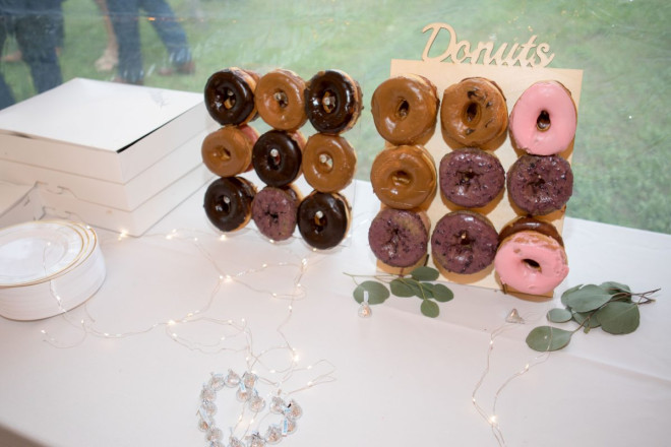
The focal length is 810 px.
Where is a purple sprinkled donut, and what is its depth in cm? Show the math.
Pixel: (464, 242)
Edges: (431, 244), (497, 240)
Apparent size = √((497 − 431)² + (244 − 240)²) = 66 px
Real size ≈ 9.0 cm
Depth = focal length × real size ÷ apparent size = 810 × 9.0 ÷ 66 = 110.5 cm
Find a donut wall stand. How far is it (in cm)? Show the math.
Pixel: (503, 150)
Edges: (479, 284), (489, 65)
Apparent size = √((489 − 479)² + (284 − 65)²) = 219 px
Real size ≈ 29.9 cm
Depth = focal length × real size ÷ apparent size = 810 × 29.9 ÷ 219 = 110.6 cm
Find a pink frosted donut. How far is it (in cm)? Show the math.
Pixel: (544, 119)
Edges: (533, 153), (555, 81)
Apparent size = √((555 − 533)² + (153 − 81)²) = 75 px
Real size ≈ 9.6 cm
Depth = focal length × real size ÷ apparent size = 810 × 9.6 ÷ 75 = 103.7 cm
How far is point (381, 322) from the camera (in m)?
1.088
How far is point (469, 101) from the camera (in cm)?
104.7
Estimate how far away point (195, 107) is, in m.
1.319
